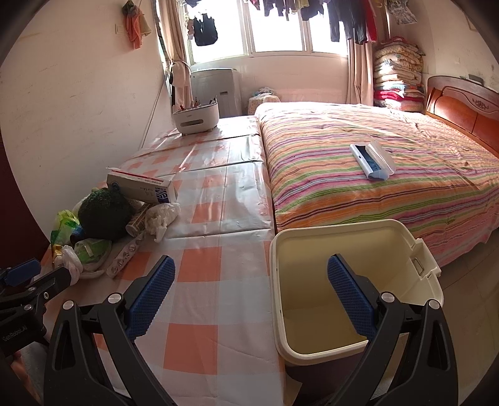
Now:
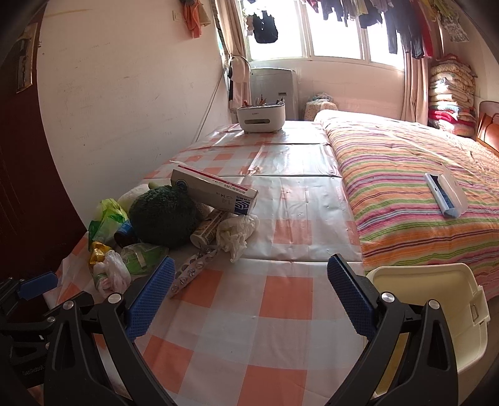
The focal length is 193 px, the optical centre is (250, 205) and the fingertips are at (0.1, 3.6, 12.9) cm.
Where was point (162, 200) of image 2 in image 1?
[100, 199]
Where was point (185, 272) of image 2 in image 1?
[121, 254]
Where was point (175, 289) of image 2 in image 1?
[115, 270]
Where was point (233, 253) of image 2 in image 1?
[156, 235]
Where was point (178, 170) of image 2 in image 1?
[111, 174]
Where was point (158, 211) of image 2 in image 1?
[97, 209]
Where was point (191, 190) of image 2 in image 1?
[122, 189]
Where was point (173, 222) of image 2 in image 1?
[109, 216]
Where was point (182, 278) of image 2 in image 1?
[119, 260]
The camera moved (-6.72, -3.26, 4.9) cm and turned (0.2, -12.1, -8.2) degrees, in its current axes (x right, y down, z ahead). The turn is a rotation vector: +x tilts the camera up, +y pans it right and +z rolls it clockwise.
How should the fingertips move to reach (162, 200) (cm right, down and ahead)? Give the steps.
Same point in image 1: (100, 199)
Lens distortion: too large to triangulate
Depth ≈ 23.7 cm
Right of the camera ≈ -11.6 cm
Down from the camera ≈ -0.7 cm
Offset = (right, down, depth) - fingertips = (-11.6, -0.7, 23.7) - (0.1, 3.6, 12.9) = (-11.7, -4.3, 10.8) cm
Between the fingers? no
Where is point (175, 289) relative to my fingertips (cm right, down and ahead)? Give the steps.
Same point in image 1: (115, 270)
Lens distortion: large, but it mostly cancels out here
With the camera's turn undone = (115, 270) rotated by (-0.2, 12.1, 8.2) degrees = (162, 248)
Disparity in y = 248 - 289 = -41 px
Pixels from centre = 248 - 205 = 43 px
Depth = (focal length × move down - pixels from centre × move ahead) / disparity = (193 × (-3.26) - 43 × 4.9) / (-41) = (-629.18 - 210.7) / (-41) = -839.88 / (-41) = 20.5 cm
Right of the camera ≈ -9.1 cm
Down from the camera ≈ 10.2 cm
Offset = (right, down, depth) - fingertips = (-9.1, 10.2, 20.5) - (0.1, 3.6, 12.9) = (-9.2, 6.6, 7.6) cm
Between the fingers? no
